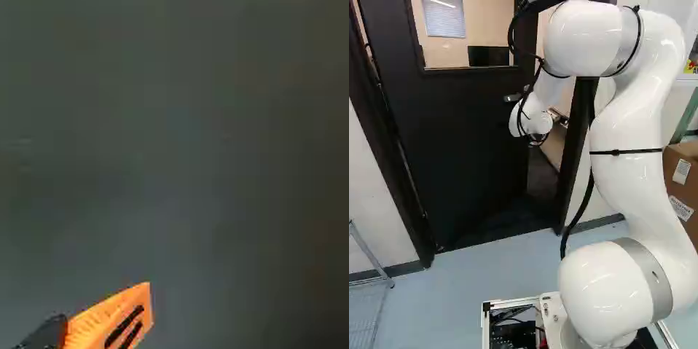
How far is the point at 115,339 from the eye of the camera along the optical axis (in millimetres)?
160

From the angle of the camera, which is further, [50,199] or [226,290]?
[226,290]

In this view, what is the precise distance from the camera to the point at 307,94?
29.6cm

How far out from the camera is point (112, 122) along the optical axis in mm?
286

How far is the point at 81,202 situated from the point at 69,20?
0.144m

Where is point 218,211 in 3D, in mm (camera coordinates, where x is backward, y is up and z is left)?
(-358, -39, -45)

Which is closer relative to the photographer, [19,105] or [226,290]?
[19,105]

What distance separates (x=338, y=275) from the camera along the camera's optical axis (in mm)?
487

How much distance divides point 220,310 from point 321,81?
336mm

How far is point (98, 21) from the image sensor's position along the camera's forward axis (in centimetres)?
24.7

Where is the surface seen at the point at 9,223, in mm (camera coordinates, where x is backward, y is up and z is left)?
(-324, -43, 132)

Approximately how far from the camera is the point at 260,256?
41.8cm

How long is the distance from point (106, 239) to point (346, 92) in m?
0.271

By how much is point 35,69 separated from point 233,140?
0.500 feet

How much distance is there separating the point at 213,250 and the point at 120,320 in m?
0.239

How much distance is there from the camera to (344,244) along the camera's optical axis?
1.451 ft

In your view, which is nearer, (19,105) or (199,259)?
(19,105)

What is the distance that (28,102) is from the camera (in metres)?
0.270

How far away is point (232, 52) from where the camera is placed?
26.7 cm

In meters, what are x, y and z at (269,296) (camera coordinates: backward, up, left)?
(-0.477, -0.182, -0.137)

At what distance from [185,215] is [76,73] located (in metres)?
0.159
